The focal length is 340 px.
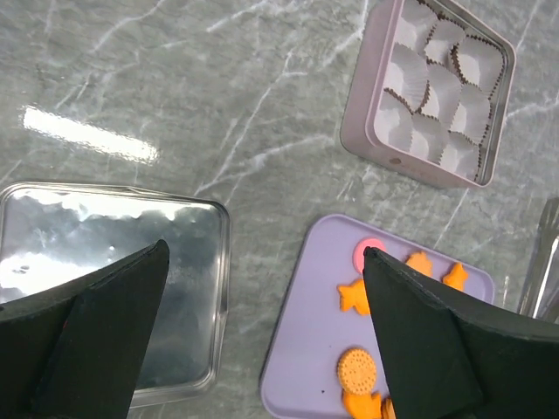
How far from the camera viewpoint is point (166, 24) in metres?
0.306

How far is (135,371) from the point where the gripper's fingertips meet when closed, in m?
0.066

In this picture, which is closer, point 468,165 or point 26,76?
point 26,76

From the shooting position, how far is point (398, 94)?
1.288 ft

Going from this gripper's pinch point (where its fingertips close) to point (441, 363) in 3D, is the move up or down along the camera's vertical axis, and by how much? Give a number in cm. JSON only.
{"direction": "down", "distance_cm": 1.8}

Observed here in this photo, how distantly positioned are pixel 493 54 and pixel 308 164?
0.281 m

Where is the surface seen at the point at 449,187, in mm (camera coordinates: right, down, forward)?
(214, -31, 425)

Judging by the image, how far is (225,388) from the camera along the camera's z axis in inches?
13.26

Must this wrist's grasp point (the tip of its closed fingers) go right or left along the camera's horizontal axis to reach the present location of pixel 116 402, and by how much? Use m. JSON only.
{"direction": "left", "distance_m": 0.044}

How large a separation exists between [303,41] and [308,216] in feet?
0.611

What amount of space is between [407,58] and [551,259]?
419 mm

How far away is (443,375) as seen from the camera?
78 mm

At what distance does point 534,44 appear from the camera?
0.513 metres

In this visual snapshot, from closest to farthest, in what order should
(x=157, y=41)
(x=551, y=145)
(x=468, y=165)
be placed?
(x=157, y=41) < (x=468, y=165) < (x=551, y=145)

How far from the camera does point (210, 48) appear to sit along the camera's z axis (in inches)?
12.67

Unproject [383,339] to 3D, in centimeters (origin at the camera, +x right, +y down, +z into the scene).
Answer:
(3.8, 4.5, 12.1)

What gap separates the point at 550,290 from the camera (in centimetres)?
54.7

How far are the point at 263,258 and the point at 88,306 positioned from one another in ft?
0.867

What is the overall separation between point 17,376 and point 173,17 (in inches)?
12.73

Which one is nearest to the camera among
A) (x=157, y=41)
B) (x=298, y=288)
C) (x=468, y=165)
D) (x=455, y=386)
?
(x=455, y=386)

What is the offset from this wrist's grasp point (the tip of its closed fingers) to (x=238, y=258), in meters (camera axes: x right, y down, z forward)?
(-0.034, 0.029, 0.189)

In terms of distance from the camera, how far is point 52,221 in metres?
0.275

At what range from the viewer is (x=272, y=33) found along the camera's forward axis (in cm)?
34.6

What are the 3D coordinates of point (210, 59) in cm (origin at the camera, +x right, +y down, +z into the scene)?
(-6.4, -14.4, 32.3)

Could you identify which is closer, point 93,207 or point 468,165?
point 93,207

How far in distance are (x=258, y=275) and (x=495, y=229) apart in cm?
36.4

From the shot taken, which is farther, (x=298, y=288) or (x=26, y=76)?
(x=298, y=288)
